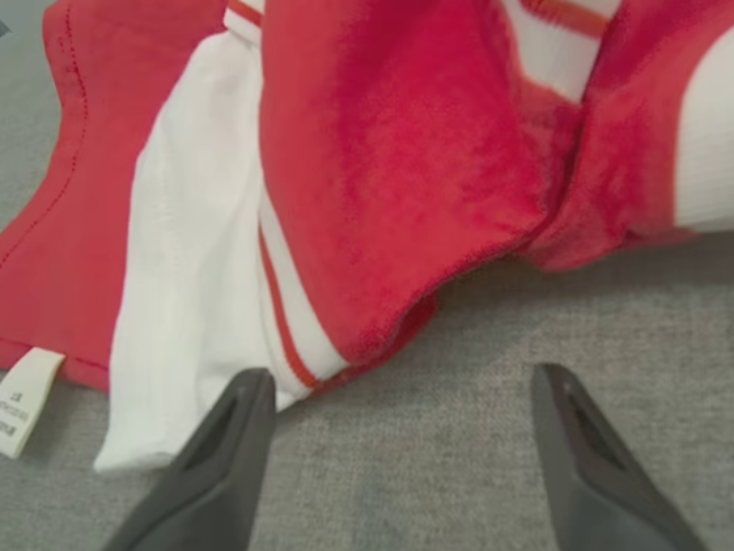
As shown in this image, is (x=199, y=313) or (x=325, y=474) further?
(x=199, y=313)

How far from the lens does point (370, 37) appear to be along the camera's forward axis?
0.134 meters

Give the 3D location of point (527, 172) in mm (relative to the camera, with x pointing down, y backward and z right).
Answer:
(-18, -112, 28)

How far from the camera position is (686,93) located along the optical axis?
97mm

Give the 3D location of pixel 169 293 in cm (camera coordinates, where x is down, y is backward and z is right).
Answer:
(0.5, -17.6, -5.3)

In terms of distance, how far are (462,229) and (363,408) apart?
0.047 meters

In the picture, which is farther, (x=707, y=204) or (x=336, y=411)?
(x=336, y=411)

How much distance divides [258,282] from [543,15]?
77 mm

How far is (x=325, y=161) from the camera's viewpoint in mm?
127

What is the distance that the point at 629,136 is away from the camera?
10.0 centimetres

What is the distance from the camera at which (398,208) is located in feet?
0.400

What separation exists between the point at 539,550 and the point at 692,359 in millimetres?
42

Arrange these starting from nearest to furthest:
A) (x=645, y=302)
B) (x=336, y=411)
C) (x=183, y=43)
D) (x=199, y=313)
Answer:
1. (x=645, y=302)
2. (x=336, y=411)
3. (x=199, y=313)
4. (x=183, y=43)

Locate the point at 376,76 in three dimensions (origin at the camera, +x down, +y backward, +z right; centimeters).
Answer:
(-4.0, -13.3, 0.2)

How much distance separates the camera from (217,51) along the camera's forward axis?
199 millimetres

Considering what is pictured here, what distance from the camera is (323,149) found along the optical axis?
0.419ft

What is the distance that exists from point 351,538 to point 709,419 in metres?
0.070

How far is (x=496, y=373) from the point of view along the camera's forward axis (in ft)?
0.410

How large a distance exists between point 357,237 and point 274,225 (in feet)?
0.066

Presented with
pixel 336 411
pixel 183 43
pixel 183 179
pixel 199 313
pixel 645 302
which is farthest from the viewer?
pixel 183 43

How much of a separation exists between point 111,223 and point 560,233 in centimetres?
15.7

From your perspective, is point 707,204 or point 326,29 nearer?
point 707,204

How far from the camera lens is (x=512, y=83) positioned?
11.3cm
